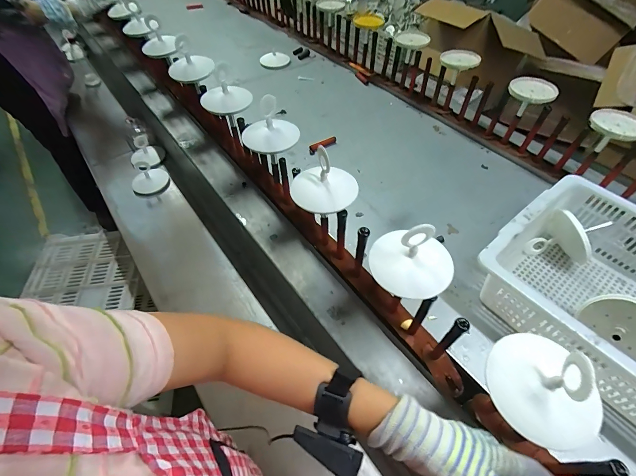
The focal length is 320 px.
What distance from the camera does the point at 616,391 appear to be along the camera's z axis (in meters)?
0.508

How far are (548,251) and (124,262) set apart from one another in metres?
1.321

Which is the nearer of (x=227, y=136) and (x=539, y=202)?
(x=539, y=202)

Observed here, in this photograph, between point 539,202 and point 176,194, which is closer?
point 539,202

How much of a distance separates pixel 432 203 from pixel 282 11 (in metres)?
1.248

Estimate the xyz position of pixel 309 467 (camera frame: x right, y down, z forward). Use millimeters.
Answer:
(-18, 469, 650)

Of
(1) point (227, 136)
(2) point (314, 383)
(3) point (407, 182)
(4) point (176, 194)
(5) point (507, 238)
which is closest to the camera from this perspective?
(2) point (314, 383)

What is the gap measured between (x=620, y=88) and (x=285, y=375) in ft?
7.926

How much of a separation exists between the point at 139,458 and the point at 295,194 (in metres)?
0.432

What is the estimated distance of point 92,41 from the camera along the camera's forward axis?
4.633 ft

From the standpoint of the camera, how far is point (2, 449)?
162 millimetres

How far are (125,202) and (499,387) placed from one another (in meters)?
1.141

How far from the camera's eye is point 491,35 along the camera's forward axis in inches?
62.93

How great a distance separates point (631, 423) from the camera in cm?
51.3

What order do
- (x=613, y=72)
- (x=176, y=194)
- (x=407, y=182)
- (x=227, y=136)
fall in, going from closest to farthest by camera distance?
(x=407, y=182) → (x=227, y=136) → (x=176, y=194) → (x=613, y=72)

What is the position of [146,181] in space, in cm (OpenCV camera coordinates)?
(-58.1, -19.3, 108.0)

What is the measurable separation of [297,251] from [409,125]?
62.3 cm

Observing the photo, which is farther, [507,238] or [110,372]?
[507,238]

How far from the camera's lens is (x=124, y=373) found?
0.243 meters

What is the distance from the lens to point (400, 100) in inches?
43.81

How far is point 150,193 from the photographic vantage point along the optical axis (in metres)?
1.070

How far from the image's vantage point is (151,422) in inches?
10.42

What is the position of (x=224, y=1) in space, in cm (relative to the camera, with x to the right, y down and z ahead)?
(-45.6, -115.7, 155.2)
